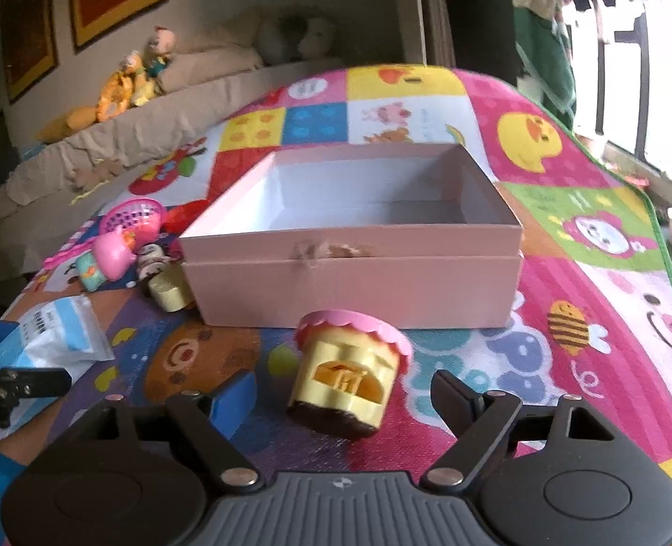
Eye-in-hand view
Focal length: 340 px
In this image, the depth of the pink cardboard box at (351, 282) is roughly 192 millimetres.
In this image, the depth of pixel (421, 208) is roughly 342 millimetres.
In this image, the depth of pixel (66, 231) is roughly 843 millimetres.
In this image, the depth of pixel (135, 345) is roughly 218 millimetres.
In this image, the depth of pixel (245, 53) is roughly 1117 millimetres.
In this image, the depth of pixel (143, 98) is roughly 1226 millimetres.
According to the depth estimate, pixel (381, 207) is 352 millimetres from the camera.
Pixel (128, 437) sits 62 millimetres from the camera.
